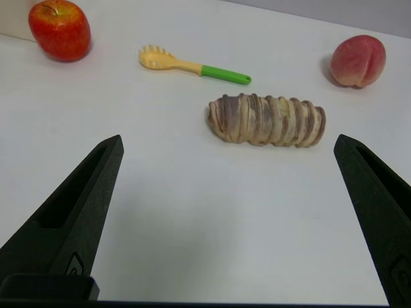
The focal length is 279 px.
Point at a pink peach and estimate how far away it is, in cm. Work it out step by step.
Position in the image: (358, 60)
Endpoints: (355, 87), (361, 34)
Span in pixels = √((361 − 355)² + (87 − 34)²) = 53 px
True span ≈ 7.3 cm
Depth = focal length × true span ÷ span in pixels = 279 × 7.3 ÷ 53 = 38.4 cm
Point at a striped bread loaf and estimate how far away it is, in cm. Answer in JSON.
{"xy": [266, 120], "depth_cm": 33.8}
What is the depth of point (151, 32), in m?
0.47
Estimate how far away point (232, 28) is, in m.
0.49
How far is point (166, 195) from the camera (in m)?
0.32
